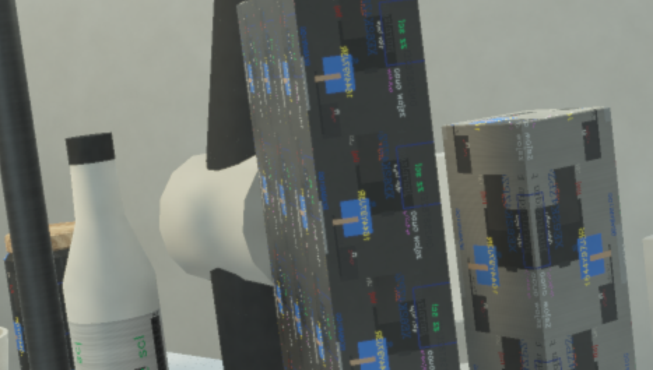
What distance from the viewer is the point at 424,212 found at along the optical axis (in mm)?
616

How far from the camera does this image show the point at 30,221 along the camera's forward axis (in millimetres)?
714

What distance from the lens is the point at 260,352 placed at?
0.863 m

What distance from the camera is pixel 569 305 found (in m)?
0.816

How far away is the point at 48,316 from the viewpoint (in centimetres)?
72.1

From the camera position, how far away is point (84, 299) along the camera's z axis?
0.831m

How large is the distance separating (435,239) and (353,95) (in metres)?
0.077

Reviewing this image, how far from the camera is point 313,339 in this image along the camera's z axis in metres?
0.679

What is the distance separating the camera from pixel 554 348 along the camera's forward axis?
80.9 centimetres

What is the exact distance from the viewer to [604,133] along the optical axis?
2.725 feet

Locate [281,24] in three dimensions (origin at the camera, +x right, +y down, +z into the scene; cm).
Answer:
(-2.1, -7.7, 63.8)

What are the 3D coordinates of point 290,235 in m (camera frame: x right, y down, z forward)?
(-0.019, 0.027, 0.710)

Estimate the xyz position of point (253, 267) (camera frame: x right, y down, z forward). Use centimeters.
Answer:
(-4.5, 5.1, 83.3)
